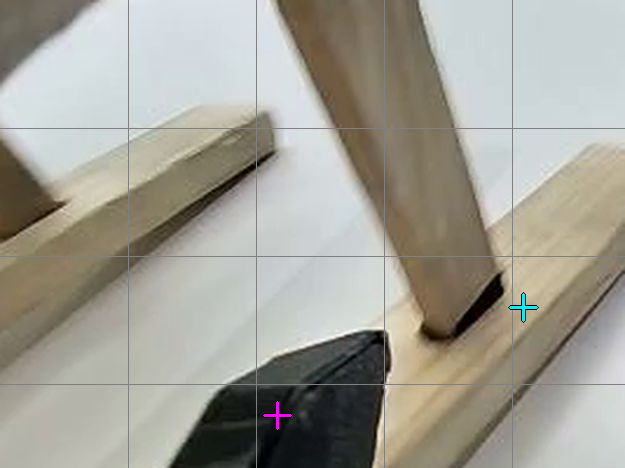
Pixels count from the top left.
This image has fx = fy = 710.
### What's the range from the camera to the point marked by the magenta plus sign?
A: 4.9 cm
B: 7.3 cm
B

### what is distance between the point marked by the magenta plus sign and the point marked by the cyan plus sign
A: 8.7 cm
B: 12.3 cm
B

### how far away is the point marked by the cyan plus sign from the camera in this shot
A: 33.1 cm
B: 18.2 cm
B

